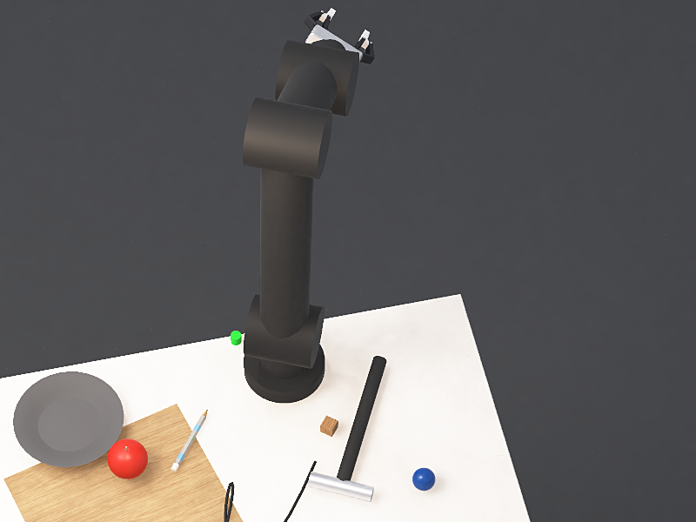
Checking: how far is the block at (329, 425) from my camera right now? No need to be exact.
405 cm
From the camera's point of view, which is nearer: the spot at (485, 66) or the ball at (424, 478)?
the ball at (424, 478)
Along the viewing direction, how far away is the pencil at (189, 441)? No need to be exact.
404 cm
